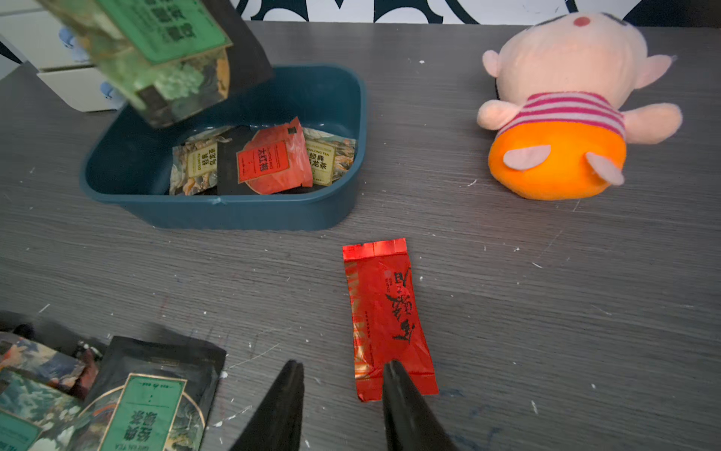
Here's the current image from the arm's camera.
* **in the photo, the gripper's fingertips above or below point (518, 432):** above
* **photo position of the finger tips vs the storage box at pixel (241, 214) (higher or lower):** lower
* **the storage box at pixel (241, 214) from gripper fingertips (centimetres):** 15
